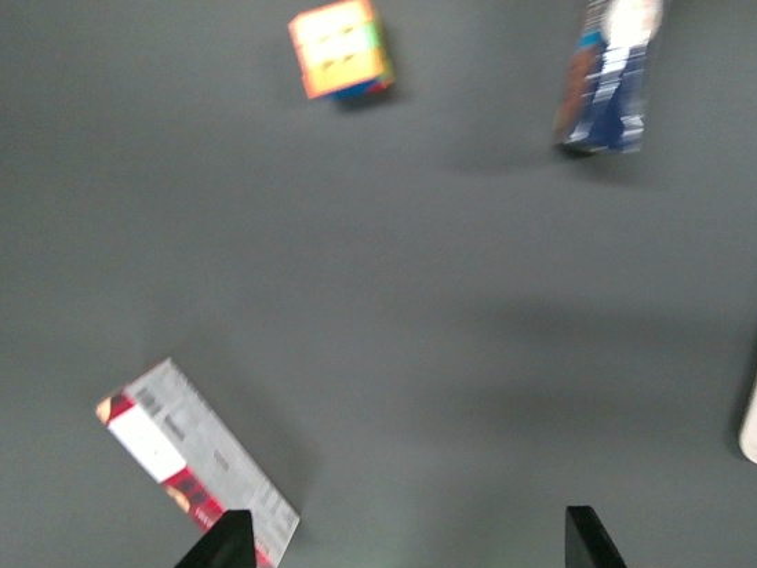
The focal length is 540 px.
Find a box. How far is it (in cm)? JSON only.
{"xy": [157, 417], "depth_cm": 50.6}
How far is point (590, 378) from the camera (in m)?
0.543
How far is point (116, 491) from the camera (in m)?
0.614
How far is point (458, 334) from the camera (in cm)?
53.5
